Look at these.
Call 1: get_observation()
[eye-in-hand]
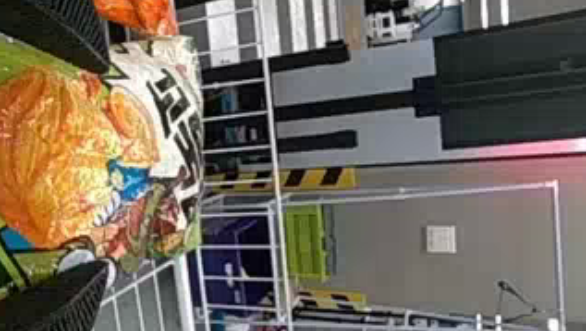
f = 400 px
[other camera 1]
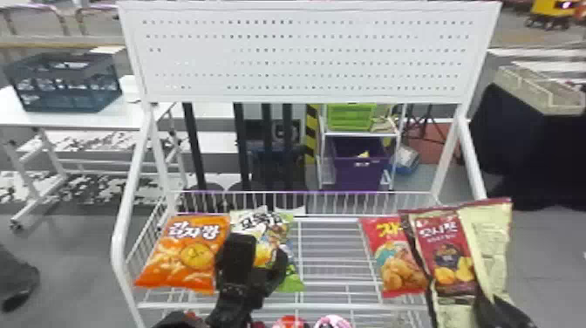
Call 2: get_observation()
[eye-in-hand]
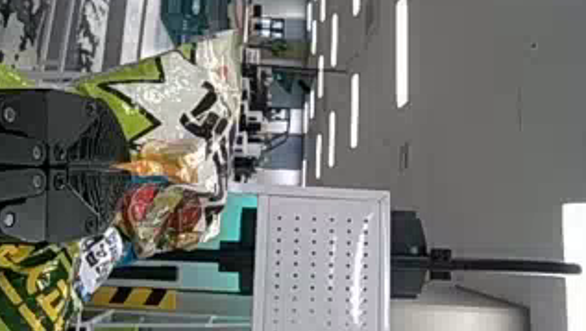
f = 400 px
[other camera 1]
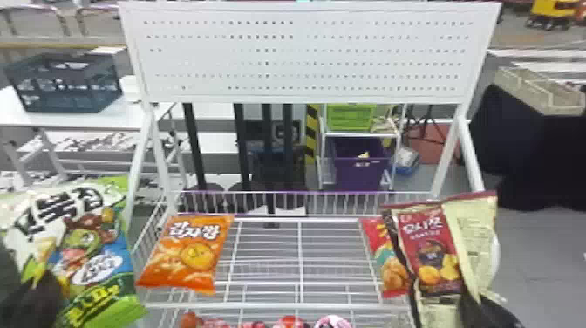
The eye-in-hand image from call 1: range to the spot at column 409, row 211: 1884mm.
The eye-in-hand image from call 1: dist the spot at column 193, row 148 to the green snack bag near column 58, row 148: 103mm.
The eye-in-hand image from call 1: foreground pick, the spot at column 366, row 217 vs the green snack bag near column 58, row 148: The green snack bag near column 58, row 148.
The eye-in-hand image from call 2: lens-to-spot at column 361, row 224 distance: 586mm.
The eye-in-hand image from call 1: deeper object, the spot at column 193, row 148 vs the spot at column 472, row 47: The spot at column 472, row 47.
